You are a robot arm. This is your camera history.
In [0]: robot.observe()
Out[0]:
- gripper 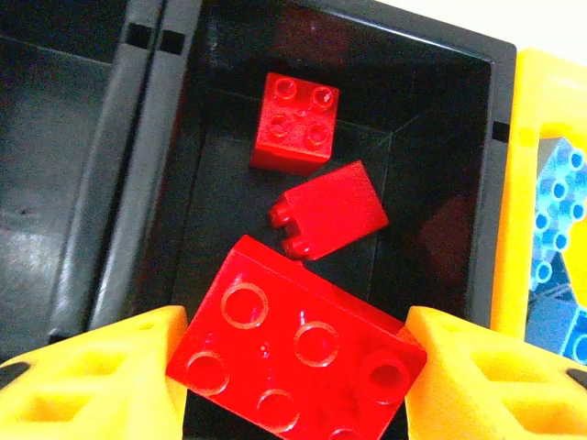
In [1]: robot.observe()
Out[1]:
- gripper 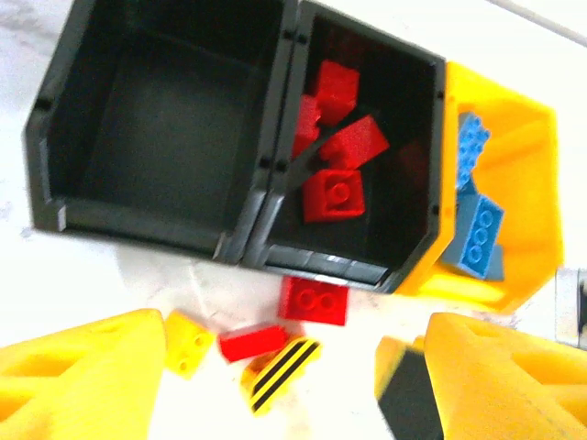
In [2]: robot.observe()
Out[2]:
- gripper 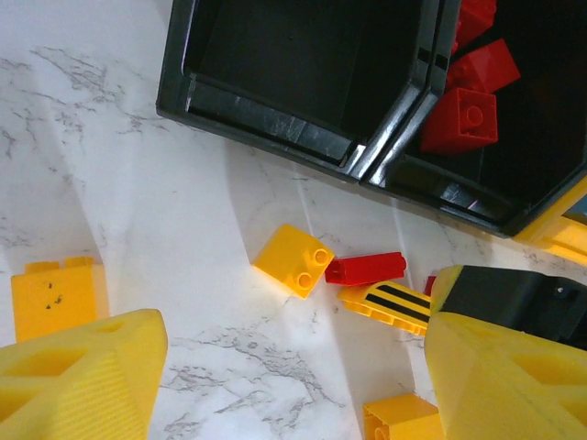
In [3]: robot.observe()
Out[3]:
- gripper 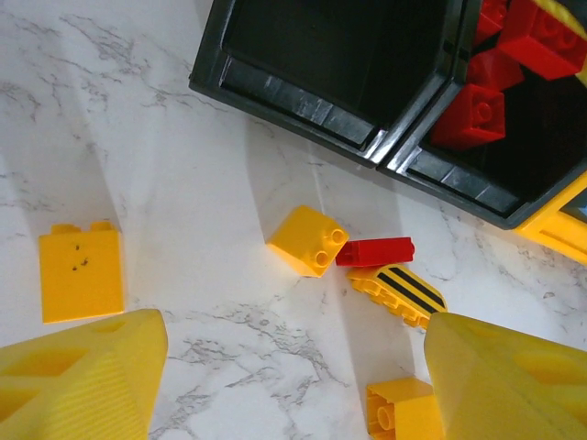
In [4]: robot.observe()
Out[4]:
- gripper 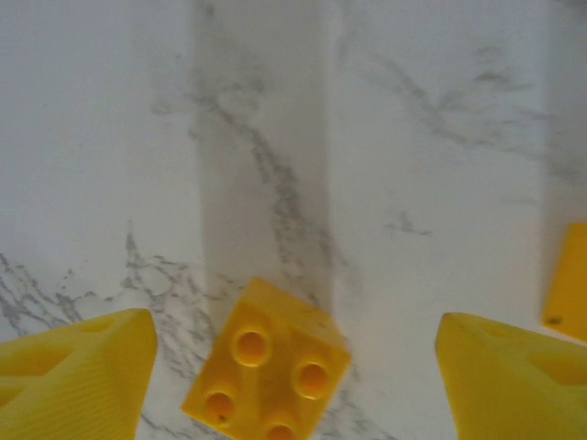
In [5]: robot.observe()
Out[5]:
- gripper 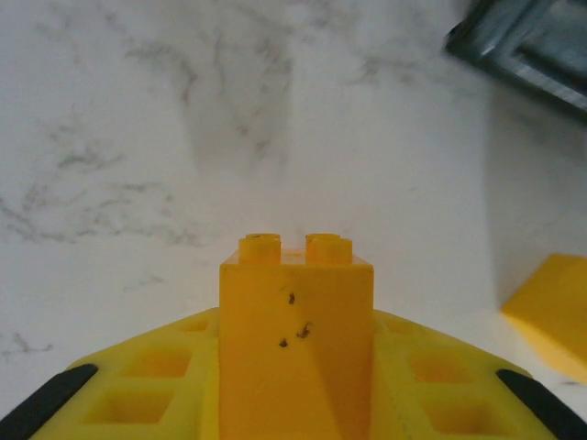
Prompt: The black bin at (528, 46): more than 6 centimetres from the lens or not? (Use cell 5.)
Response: yep

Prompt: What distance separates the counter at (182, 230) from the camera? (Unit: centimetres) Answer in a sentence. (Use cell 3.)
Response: The depth of the counter at (182, 230) is 20.6 centimetres.

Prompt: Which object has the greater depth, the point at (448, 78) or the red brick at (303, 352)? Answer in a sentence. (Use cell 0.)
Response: Of the two, the point at (448, 78) and the red brick at (303, 352), the farther is the point at (448, 78).

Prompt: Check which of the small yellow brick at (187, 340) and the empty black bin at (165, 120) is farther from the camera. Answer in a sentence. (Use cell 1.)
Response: Comparing how far the small yellow brick at (187, 340) and the empty black bin at (165, 120) are from the camera, the farther is the empty black bin.

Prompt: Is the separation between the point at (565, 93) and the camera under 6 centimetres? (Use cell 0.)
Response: nope

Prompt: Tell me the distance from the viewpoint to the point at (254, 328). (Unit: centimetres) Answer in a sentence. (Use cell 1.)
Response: Relative to the camera, the point at (254, 328) sits at a depth of 24.7 centimetres.

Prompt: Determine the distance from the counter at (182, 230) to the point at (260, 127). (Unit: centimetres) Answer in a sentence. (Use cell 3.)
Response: The distance of the counter at (182, 230) from the point at (260, 127) is about 8.1 centimetres.

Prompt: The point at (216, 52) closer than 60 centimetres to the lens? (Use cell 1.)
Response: yep

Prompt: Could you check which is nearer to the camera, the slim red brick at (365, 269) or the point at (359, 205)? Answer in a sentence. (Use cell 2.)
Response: Between the slim red brick at (365, 269) and the point at (359, 205), the lens is nearest to the slim red brick at (365, 269).

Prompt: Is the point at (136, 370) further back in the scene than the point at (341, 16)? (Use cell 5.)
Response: nope

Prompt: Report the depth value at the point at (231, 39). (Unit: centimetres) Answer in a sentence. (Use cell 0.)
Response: Measured from the camera, the point at (231, 39) is 14.0 centimetres away.

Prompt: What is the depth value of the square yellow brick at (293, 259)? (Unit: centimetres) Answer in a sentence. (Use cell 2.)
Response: The estimated depth of the square yellow brick at (293, 259) from the camera is 19.9 centimetres.

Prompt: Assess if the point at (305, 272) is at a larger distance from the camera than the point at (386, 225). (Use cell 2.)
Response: nope

